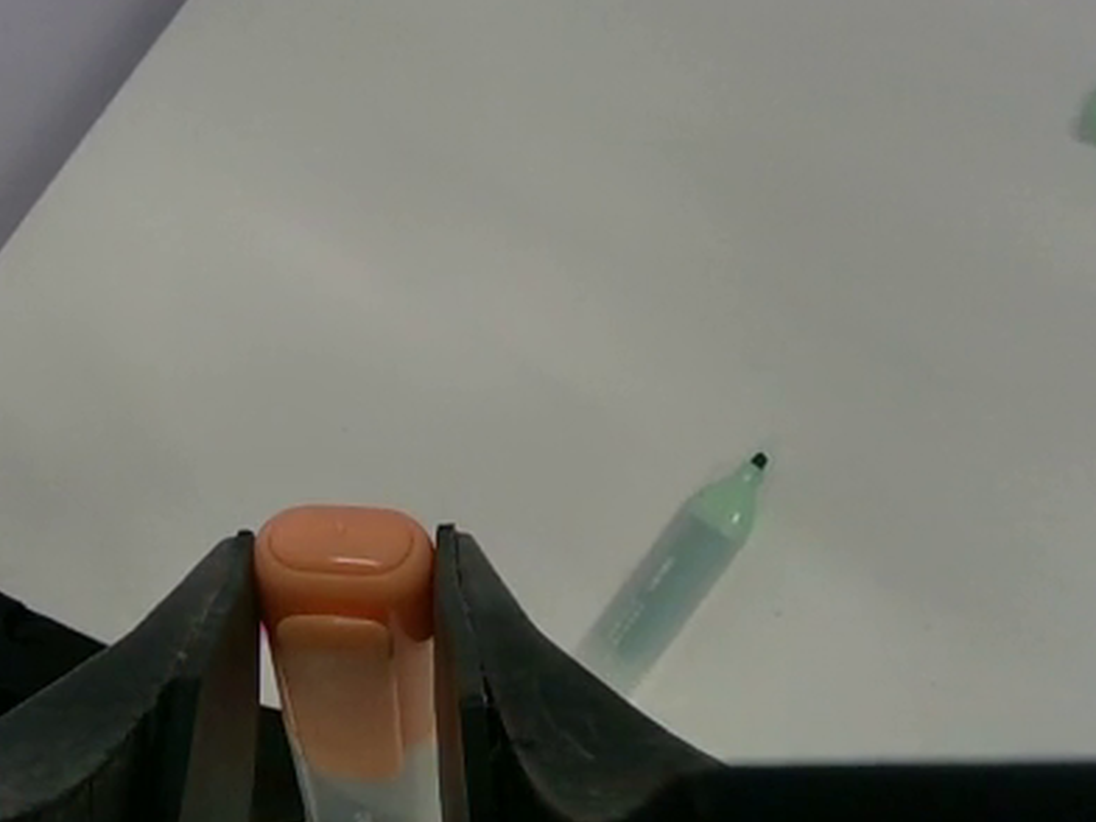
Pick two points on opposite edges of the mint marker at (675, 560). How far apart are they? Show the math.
Actual size ~ 2.3 cm
Edge pixels: (654, 545), (710, 587)
Size in pixels = sqrt((710 - 654)**2 + (587 - 545)**2) = 70 px
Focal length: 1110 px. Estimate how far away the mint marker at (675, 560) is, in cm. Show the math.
Distance from the camera = focal length * actual size / size in pixels = 1110 * 2.3 / 70 = 36.5 cm
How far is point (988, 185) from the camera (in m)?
0.375
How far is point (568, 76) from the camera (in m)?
0.480
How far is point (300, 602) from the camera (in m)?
0.136
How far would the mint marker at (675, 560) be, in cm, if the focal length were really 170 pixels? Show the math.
Distance from the camera = focal length * actual size / size in pixels = 170 * 2.3 / 70 = 5.6 cm
